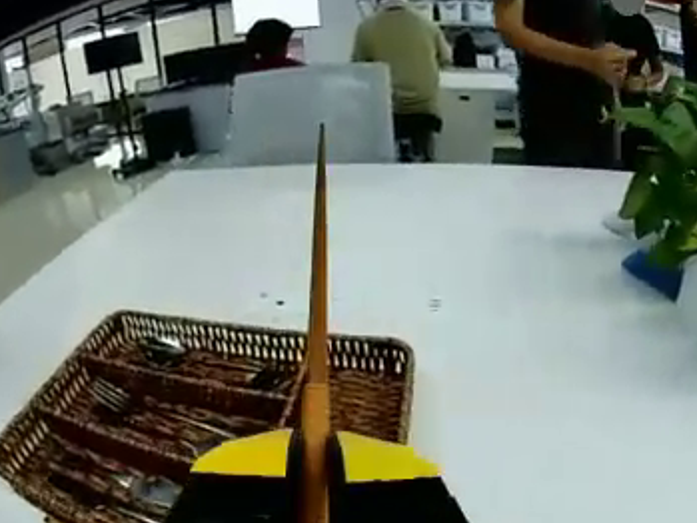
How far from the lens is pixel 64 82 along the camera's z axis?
14.891ft

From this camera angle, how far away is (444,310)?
1.670 feet

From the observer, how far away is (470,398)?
38.4 cm

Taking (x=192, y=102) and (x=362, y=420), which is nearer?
(x=362, y=420)

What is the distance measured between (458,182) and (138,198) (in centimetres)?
76.4

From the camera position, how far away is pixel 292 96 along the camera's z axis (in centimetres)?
107.8

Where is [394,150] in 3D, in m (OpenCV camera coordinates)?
(0.123, -0.288, 1.073)

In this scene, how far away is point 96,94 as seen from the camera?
4774mm

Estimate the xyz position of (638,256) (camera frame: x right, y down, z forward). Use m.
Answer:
(0.440, -0.005, 0.529)

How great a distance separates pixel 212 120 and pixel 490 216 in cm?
410.7

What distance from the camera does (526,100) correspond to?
1.028 metres

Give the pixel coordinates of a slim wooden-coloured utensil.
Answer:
[314,308]

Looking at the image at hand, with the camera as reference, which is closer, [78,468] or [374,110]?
[78,468]

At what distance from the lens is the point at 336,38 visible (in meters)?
4.771

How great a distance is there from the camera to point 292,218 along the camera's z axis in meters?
0.770

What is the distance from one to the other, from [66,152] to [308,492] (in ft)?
19.425

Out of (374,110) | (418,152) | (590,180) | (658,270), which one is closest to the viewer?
(658,270)

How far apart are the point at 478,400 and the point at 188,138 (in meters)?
4.581
